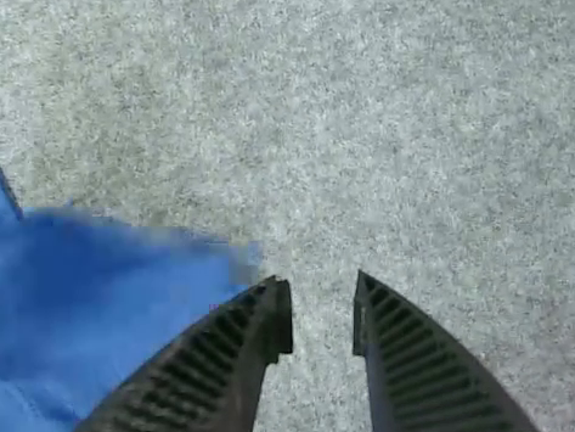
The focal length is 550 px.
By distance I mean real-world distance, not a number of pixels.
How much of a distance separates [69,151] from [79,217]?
38mm

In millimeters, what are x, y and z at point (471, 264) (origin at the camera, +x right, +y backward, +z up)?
(91, -270, -24)

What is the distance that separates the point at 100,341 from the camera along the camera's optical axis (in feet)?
0.882

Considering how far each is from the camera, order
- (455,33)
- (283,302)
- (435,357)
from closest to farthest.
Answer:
1. (435,357)
2. (283,302)
3. (455,33)

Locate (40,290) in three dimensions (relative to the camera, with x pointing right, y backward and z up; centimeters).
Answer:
(-11.7, -27.2, -3.5)

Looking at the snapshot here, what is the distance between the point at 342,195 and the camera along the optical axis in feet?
0.896

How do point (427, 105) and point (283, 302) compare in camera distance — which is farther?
point (427, 105)

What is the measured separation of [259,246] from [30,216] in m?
0.112

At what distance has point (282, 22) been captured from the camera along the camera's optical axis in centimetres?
26.7

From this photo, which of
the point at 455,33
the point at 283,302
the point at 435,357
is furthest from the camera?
the point at 455,33

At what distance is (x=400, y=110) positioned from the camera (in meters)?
0.266

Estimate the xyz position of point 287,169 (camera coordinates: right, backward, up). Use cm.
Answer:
(0.0, -27.5, 2.3)

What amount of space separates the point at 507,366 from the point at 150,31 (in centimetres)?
24.4

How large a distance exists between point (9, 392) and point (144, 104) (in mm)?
151

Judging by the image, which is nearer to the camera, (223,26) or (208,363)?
(208,363)

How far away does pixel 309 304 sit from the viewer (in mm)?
281

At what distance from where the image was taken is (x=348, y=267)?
0.909 ft

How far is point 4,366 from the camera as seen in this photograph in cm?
26.9

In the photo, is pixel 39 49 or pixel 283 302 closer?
pixel 283 302

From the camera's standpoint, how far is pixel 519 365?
27.2cm

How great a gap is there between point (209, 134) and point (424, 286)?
132 millimetres

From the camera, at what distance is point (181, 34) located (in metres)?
0.273

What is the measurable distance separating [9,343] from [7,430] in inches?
1.54
